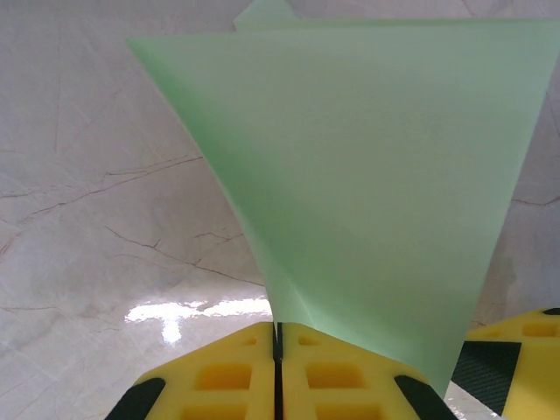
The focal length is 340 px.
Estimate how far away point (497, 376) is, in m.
0.113
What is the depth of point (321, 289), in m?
0.126
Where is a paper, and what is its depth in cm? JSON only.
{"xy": [364, 144], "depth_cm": 11.5}
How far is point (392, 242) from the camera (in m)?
0.125
